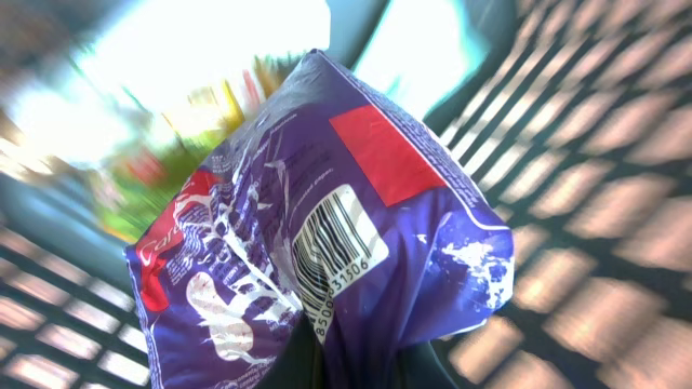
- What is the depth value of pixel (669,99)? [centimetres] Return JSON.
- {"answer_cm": 13.3}
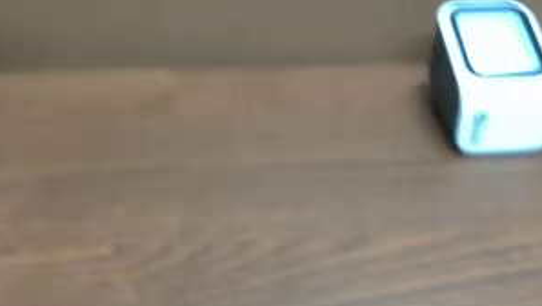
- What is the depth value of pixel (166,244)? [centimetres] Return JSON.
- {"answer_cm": 42.9}
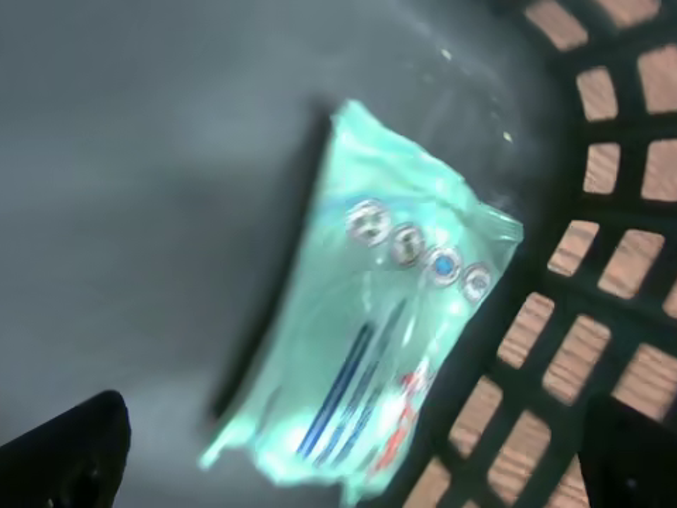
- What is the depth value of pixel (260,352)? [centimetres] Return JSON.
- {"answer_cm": 15.5}
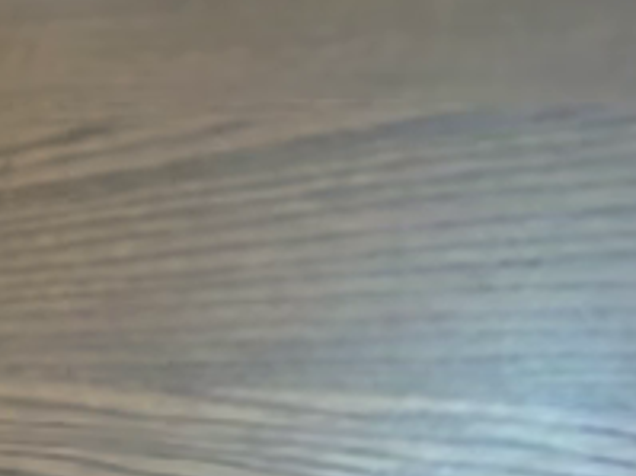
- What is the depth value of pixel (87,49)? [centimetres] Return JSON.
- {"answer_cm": 48.7}
